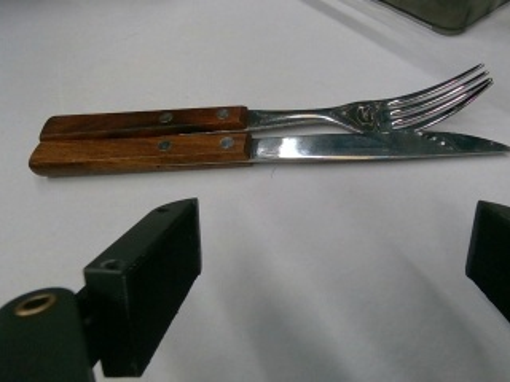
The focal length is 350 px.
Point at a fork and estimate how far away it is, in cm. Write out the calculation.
Position in the image: (410, 112)
Edges: (112, 138), (481, 93)
Apparent size = √((481 − 112)² + (138 − 93)²) = 372 px
Real size ≈ 15.9 cm
Distance from the camera = focal length × real size ÷ apparent size = 350 × 15.9 ÷ 372 = 15.0 cm
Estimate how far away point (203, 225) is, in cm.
13.3
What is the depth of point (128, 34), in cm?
22.1
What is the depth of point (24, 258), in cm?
13.3
